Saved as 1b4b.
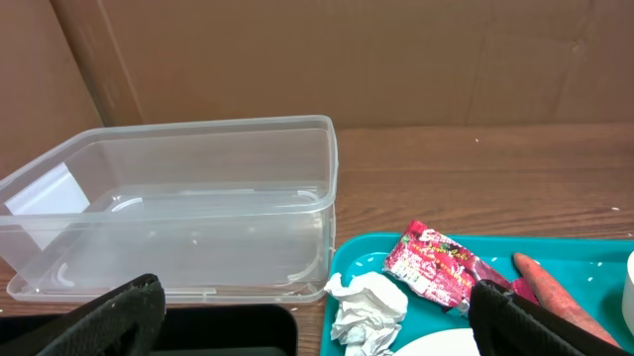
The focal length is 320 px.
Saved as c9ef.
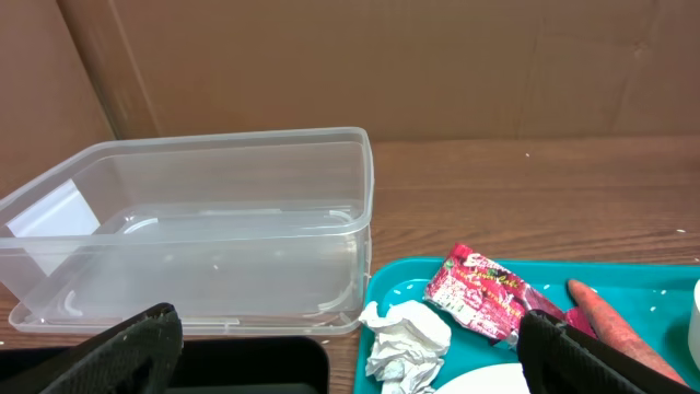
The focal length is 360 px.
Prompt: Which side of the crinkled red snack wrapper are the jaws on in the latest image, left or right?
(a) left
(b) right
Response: (a) left

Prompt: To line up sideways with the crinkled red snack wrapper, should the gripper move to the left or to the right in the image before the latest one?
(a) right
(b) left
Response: (a) right

